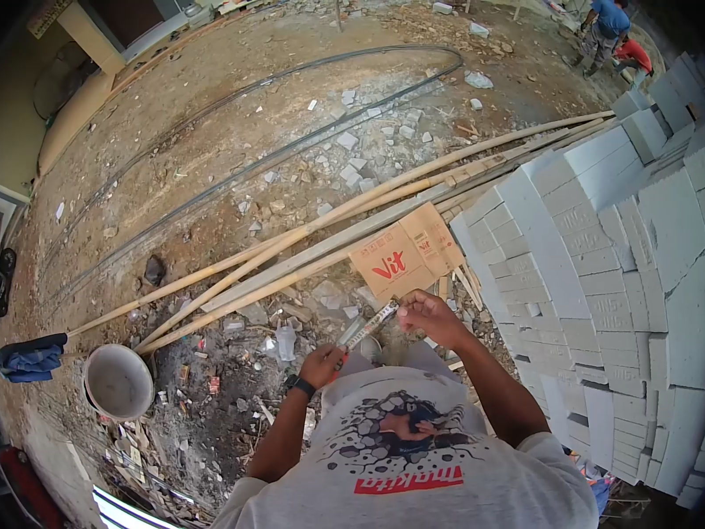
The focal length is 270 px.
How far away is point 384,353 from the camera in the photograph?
134.5 centimetres

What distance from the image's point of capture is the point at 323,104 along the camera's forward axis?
1862 mm

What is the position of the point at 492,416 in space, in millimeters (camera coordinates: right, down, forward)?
(251, 270, 379)

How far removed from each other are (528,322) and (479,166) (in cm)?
100.7

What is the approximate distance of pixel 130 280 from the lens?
1650 mm

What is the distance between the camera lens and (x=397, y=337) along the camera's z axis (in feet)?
4.650

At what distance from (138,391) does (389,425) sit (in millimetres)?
1680

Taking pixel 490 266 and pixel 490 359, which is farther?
pixel 490 266

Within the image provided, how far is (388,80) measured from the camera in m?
1.822

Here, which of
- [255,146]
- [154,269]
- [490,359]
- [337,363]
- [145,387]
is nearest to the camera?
[490,359]

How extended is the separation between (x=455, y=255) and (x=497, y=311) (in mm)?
420

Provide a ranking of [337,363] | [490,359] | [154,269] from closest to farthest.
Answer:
[490,359]
[337,363]
[154,269]

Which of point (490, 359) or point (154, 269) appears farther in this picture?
point (154, 269)

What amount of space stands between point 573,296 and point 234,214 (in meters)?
1.983

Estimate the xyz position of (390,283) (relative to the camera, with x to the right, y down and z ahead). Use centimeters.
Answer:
(21.3, 10.5, 152.2)

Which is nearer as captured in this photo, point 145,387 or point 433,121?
point 145,387

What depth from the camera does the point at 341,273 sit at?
1585 mm

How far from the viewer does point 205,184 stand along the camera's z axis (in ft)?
5.855

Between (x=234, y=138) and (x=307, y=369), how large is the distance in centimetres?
196.0

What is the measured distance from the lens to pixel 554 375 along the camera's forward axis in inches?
39.73

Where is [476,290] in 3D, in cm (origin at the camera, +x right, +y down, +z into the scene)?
(74.6, 15.3, 149.9)

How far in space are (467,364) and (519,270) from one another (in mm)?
809

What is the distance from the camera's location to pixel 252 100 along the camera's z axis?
1.880 meters
